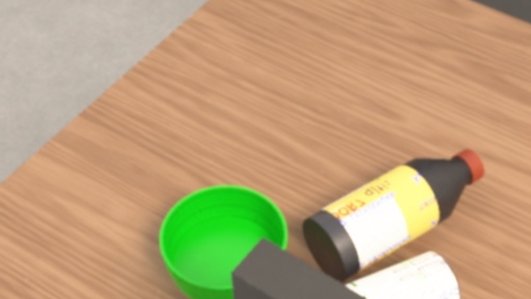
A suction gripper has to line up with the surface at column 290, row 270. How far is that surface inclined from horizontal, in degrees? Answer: 0
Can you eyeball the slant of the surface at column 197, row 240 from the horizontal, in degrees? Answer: 0
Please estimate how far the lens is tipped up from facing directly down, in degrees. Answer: 42
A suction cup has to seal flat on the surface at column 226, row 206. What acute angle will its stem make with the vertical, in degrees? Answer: 80
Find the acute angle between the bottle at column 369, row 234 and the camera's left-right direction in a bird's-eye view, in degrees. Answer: 33
